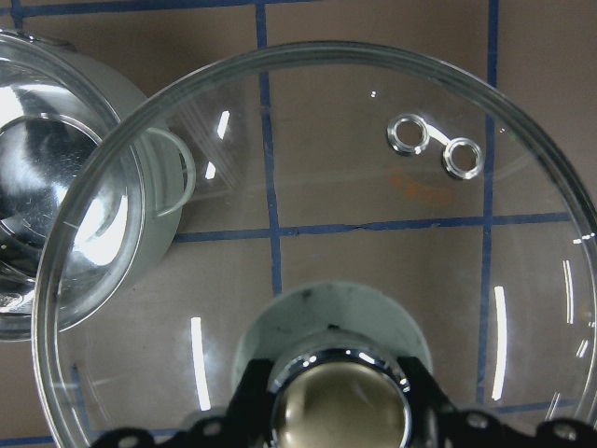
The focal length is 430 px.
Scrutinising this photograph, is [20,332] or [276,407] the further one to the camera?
[20,332]

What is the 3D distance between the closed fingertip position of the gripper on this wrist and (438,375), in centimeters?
40.0

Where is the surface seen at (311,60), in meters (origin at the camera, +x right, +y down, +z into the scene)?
(0.004, -0.066, 0.176)

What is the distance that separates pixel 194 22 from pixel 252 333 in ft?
1.25

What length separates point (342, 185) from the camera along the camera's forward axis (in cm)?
46.5

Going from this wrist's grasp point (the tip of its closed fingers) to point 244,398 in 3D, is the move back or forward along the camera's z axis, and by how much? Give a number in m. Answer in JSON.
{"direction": "back", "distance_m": 0.033}

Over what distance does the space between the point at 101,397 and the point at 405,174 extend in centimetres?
43.1

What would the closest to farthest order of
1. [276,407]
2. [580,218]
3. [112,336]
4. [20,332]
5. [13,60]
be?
[276,407]
[580,218]
[13,60]
[20,332]
[112,336]

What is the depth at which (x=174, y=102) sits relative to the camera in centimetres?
17.5

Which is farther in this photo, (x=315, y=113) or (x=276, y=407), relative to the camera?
(x=315, y=113)

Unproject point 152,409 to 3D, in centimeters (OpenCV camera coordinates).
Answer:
(-17.5, 21.9, 51.2)

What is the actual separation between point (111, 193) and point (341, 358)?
0.36 meters

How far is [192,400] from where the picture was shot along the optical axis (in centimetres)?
51.0

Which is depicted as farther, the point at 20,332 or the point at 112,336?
the point at 112,336

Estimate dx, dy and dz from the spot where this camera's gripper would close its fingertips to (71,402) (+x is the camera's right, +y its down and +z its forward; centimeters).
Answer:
(-10.9, 1.8, 2.3)

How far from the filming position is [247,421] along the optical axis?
11.5 centimetres

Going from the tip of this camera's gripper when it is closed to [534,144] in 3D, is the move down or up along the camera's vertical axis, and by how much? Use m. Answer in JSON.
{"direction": "up", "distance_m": 0.090}

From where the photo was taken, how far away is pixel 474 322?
0.50 m

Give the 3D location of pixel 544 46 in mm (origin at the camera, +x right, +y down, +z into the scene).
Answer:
(253, -184, 447)

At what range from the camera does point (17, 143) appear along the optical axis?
412 mm

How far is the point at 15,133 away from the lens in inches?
16.12

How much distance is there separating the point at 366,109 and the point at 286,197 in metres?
0.12

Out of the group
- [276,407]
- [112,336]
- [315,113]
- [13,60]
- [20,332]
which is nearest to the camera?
[276,407]

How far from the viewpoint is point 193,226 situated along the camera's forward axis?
0.47 metres

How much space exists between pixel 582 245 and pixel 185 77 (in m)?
0.18

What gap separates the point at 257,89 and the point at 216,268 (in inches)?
7.75

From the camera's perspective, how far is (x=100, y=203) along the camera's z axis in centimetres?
42.4
